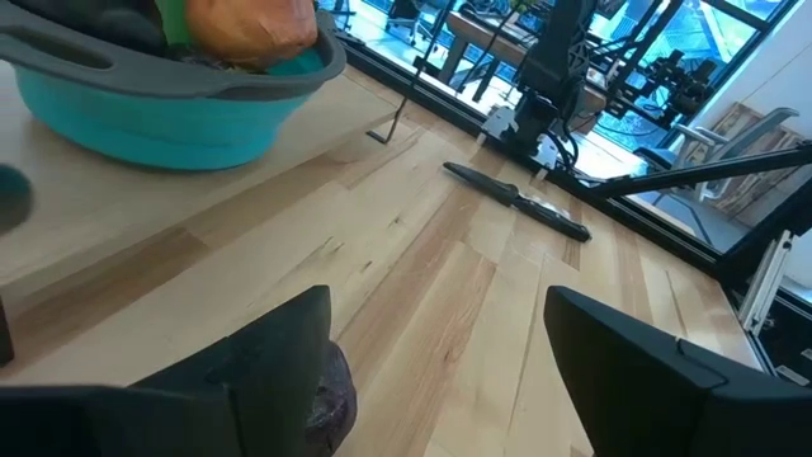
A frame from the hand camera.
1. which way to nudge the arm for the black knife, left or right
right
2. Along the approach direction, how far must the gripper still advance to reach the black knife (cm)?
39.8 centimetres
